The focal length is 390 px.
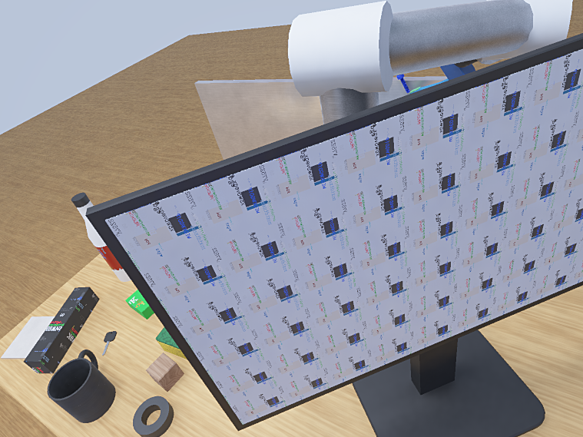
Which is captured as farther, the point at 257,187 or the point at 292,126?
the point at 292,126

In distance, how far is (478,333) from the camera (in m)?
0.615

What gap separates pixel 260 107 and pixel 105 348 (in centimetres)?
74.6

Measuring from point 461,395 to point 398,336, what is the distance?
200 mm

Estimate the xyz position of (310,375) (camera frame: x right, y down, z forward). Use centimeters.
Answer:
(2.1, 17.4, 43.1)

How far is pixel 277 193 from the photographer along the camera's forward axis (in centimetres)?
28.4

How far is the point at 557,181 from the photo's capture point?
1.215ft

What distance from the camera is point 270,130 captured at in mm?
1176

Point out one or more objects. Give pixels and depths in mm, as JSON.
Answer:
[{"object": "mug", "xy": [88, 395], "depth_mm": 626}, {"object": "monitor", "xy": [379, 252], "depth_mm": 352}, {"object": "key", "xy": [109, 339], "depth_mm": 783}]

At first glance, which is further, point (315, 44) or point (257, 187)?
point (315, 44)

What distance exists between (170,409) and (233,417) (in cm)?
24.6

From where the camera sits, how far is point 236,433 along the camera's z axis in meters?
0.587

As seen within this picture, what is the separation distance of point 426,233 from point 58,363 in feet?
2.501

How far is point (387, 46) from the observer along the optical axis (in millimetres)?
438

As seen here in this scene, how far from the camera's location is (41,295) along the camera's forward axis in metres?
1.961

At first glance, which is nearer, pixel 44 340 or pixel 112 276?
pixel 44 340

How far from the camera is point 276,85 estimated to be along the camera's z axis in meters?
1.056

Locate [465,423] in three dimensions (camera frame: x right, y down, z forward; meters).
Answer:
(0.232, 0.274, 0.523)
